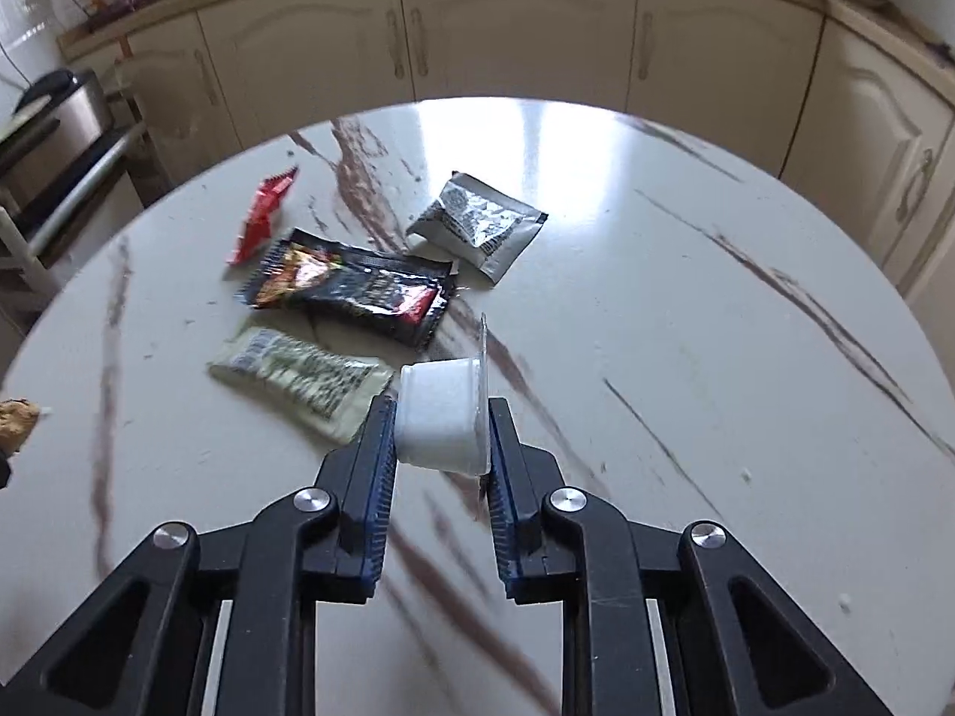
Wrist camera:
Q1. If a person described the silver sachet at (476, 222) as being to the left of the pale barcoded sachet at (303, 373) here, did they get it right?
A1. No.

Q2. If this picture were rotated 180 degrees, would the red wrapper at (260, 215) end up to the right or left of the white plastic cup?
A2. Right.

Q3. Which side of the frame, right or left, would you cut away to lose the red wrapper at (260, 215) while keeping the silver sachet at (476, 222)?
A3. Left.

Q4. A rangefinder aimed at the pale barcoded sachet at (303, 373) accidentally measured the white plastic cup instead. Is the resulting reading for the pale barcoded sachet at (303, 373) too high or too low?
A4. Too low.

Q5. Would the white plastic cup need a longer hook than the red wrapper at (260, 215) to pull it in to the camera?
A5. No.

